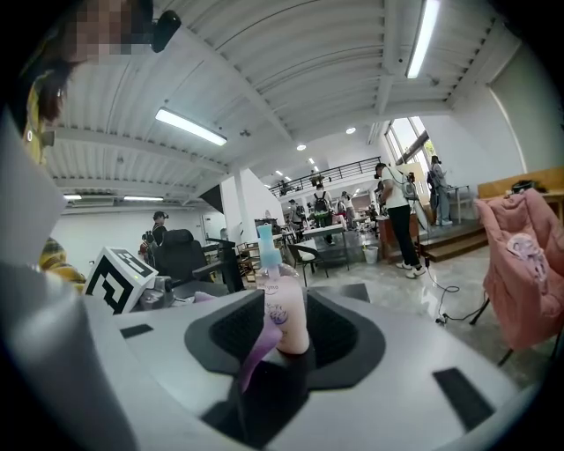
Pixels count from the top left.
Prompt: Is the soap dispenser located at (x=285, y=308) more in the foreground than the point at (x=246, y=225)?
Response: yes

Prompt: Given the point at (x=251, y=146) and the point at (x=287, y=345), return the one closer to the camera.
Response: the point at (x=287, y=345)

Prompt: I want to know how far the point at (x=245, y=133) is from the camera. I need it in m.
Response: 1.85m

Prompt: Determine whether the point at (x=397, y=278) is located at a distance greater than 3m from the camera.
Response: no

Prompt: I'm wondering how far the point at (x=251, y=146) is from the soap dispenser located at (x=285, y=308). I need it in m.
Response: 3.35m

Prompt: How far from the point at (x=246, y=225) is the point at (x=287, y=345)? I need it in m.
Response: 3.17m

